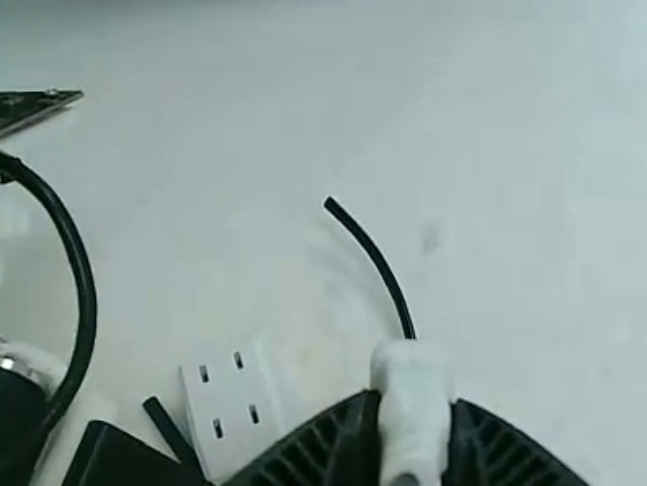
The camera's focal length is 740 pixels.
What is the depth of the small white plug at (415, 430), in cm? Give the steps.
Real span ≈ 1.1 cm
Opposite edges: (382, 433), (450, 428)
Span in the image = √((450 − 382)² + (433 − 428)²) = 68 px
Distance from the camera = focal length × real span ÷ span in the image = 740 × 1.1 ÷ 68 = 12.0 cm
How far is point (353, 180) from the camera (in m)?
0.322
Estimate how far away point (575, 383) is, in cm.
25.1
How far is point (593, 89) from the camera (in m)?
0.331
